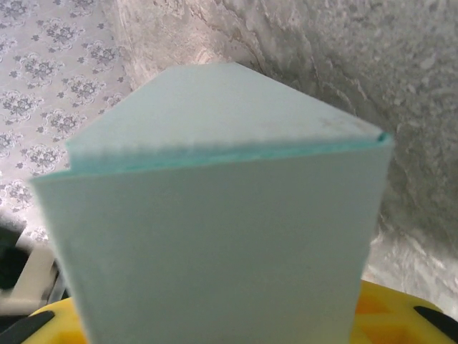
Tell the distance of the fingers tips to the box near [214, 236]. Use inches. No need to be exact.
2 inches from the fingertips.

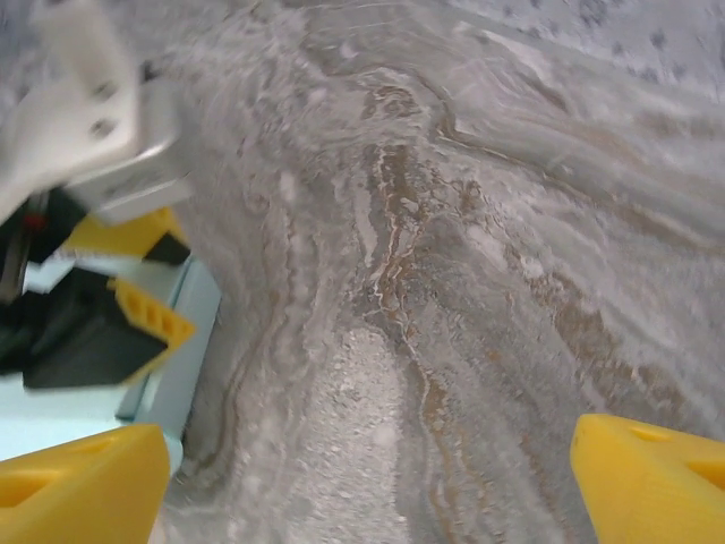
Tell the distance of the fingers tips to the box near [51, 414]. Use inches. No need to be exact.
7 inches from the fingertips.

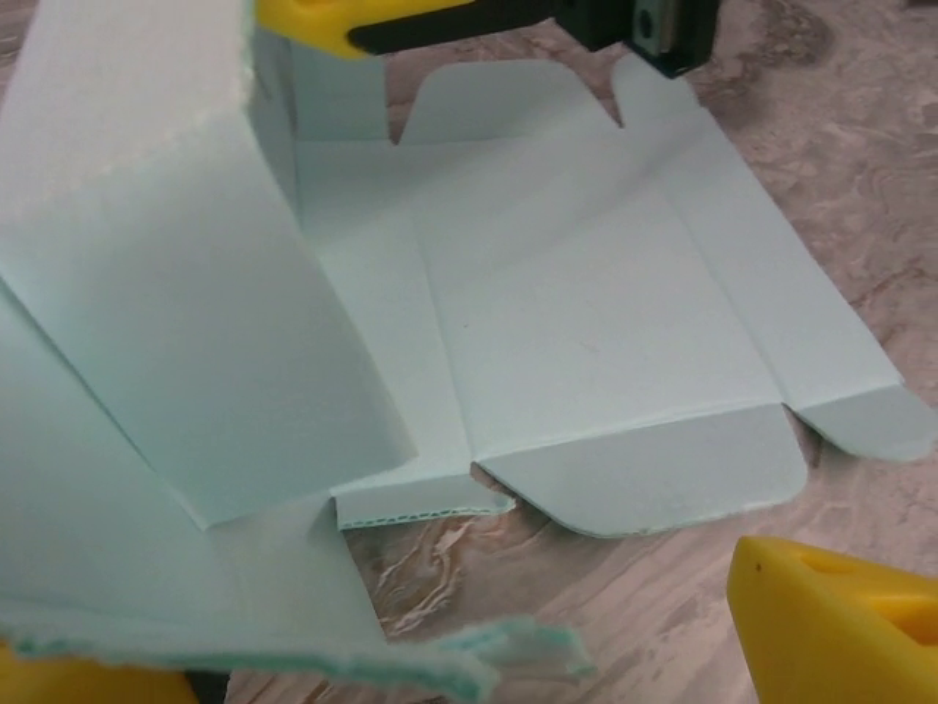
Tell the distance of the fingers tips to the paper box near [586, 323]. Use inches. No need to be exact.
5 inches from the fingertips.

